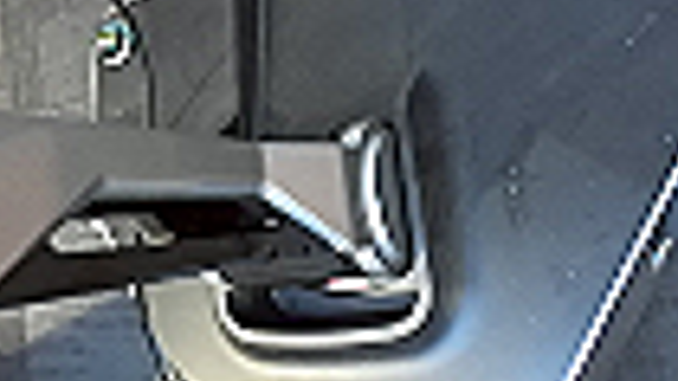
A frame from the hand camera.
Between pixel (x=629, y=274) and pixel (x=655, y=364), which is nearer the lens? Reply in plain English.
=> I'd say pixel (x=629, y=274).
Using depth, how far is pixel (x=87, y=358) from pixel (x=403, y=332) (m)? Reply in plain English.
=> Roughly 0.899 meters in a straight line.
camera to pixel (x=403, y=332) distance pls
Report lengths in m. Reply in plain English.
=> 0.436 meters or so.
